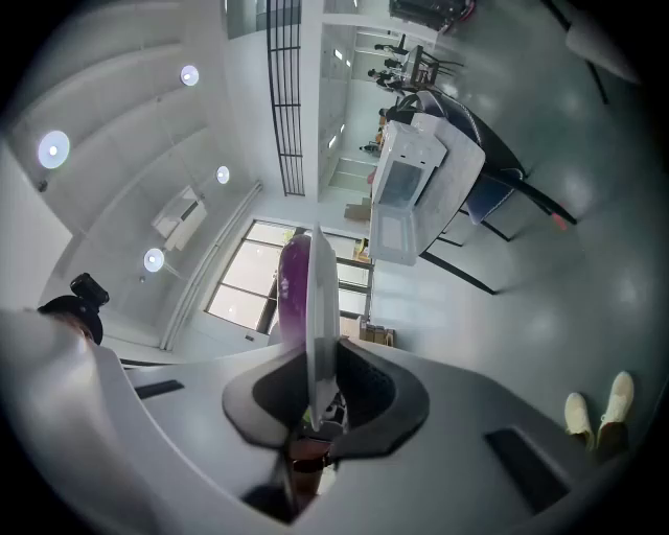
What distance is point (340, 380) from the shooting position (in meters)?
0.096

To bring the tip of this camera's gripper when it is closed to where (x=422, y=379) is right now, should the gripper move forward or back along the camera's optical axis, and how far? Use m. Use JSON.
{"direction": "back", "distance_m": 0.052}

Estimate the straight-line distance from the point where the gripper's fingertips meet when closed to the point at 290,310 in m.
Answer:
0.032

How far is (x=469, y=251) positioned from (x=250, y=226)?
5.724 m

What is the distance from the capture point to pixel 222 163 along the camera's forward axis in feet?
13.832

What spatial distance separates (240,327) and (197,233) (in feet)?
10.826

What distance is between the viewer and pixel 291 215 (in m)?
4.940

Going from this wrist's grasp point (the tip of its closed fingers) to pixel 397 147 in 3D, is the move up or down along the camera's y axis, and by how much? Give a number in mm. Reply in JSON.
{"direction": "up", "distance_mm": 559}

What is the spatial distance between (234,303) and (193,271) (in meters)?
1.423

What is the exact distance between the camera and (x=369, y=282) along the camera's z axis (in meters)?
4.478

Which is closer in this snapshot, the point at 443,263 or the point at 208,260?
the point at 443,263

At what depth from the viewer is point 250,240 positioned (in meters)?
4.747

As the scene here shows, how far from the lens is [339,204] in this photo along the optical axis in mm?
5295

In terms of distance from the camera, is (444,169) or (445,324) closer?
(444,169)

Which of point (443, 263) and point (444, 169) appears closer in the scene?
point (444, 169)

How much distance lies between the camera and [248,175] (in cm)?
489.8

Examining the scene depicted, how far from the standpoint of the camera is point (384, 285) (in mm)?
3296

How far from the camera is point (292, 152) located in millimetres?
4120

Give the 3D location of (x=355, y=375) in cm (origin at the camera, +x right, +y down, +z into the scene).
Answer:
(1.3, 6.5, 8.2)

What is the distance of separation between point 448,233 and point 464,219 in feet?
0.802

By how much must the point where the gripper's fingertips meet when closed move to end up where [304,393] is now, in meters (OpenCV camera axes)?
(-0.010, 0.023, -0.028)

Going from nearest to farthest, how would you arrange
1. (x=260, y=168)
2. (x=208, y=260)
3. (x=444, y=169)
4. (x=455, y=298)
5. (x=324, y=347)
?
(x=324, y=347) < (x=444, y=169) < (x=455, y=298) < (x=208, y=260) < (x=260, y=168)

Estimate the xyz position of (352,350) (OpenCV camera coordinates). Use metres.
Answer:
(0.011, 0.050, 0.086)

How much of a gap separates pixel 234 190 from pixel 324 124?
398.7cm

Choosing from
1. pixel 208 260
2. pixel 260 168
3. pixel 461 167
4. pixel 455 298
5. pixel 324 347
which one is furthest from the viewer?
pixel 260 168

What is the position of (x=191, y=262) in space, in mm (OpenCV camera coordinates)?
(-3976, -74, 3557)

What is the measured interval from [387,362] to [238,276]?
499.8 centimetres
